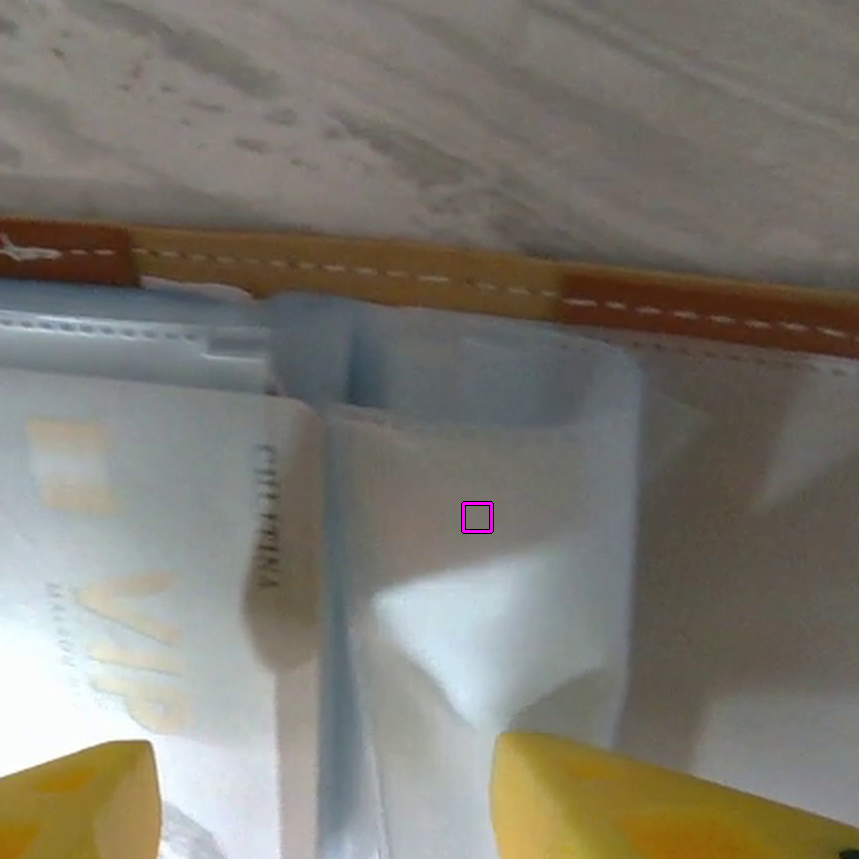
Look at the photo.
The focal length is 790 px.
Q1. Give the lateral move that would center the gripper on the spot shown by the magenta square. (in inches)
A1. Right: 0.6 inches

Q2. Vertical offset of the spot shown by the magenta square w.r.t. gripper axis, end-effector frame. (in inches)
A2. Up: 1.4 inches

